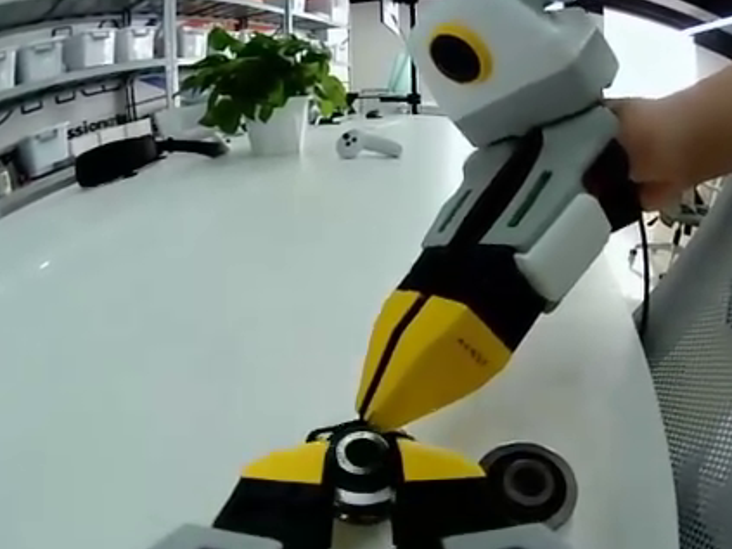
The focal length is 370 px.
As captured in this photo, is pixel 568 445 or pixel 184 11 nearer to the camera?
pixel 568 445

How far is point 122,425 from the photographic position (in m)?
0.146

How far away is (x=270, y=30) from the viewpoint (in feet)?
10.855

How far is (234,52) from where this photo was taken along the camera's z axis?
666 mm

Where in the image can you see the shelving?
(52,49)

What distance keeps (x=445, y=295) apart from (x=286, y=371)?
10.8cm

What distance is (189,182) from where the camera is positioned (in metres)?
0.588

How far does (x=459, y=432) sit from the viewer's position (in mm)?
151

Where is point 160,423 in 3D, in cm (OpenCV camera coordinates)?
(-10.3, 7.4, 15.1)

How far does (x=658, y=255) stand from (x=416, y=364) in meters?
3.136

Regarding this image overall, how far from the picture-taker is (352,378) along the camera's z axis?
184mm

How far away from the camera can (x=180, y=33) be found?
197.9 cm

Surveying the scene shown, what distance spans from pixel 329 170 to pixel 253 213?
221 millimetres

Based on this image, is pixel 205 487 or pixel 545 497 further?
pixel 205 487

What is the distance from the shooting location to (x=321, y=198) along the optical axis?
1.498ft

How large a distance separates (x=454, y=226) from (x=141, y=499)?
17.6cm

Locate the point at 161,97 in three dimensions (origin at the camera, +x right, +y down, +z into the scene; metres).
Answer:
(-1.678, -1.444, 2.399)

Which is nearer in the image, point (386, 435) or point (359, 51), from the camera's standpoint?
point (386, 435)
